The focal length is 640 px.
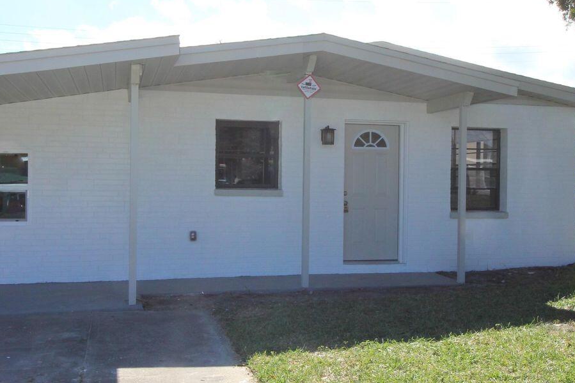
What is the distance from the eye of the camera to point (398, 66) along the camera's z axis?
8.29 m

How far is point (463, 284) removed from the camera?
30.4 ft

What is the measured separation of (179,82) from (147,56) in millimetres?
2151

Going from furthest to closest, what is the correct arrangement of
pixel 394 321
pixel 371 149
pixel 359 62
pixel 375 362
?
pixel 371 149 > pixel 359 62 > pixel 394 321 > pixel 375 362

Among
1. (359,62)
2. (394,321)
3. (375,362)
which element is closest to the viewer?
(375,362)

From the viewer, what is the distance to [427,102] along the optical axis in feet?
33.5

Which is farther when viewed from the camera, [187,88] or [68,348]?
[187,88]

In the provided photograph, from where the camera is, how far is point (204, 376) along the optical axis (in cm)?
531

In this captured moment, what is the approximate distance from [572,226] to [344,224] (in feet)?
13.5

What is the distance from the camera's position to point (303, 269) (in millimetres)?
8567

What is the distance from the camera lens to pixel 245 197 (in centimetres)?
955

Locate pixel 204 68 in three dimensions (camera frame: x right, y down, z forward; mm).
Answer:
(-1104, -1630, 8479)

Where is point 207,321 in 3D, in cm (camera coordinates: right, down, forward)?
(-89, 146, 711)

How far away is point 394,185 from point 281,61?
2.94m

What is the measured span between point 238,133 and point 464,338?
4.90 metres

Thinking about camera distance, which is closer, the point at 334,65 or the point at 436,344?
the point at 436,344

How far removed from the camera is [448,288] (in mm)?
8980

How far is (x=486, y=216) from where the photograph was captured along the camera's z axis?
10548mm

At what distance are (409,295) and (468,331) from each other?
6.59ft

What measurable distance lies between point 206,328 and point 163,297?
5.51ft

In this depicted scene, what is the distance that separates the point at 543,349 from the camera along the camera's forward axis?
18.6 ft

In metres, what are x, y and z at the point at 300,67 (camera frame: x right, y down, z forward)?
(0.18, -1.78, 9.17)

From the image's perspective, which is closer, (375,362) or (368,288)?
(375,362)
